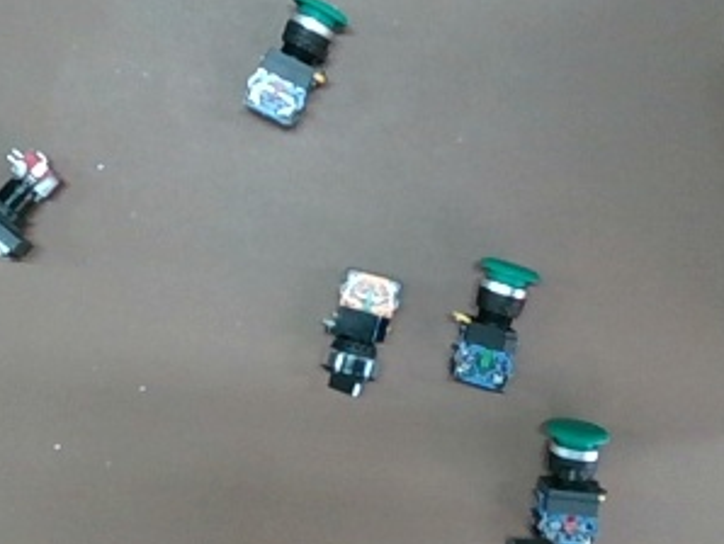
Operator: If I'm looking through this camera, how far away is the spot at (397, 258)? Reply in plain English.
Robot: Judging by eye, the spot at (397, 258) is 602 mm from the camera.
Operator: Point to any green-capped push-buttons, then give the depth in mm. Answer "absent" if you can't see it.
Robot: (569, 496), 585 mm
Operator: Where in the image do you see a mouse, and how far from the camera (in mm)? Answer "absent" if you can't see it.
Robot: absent
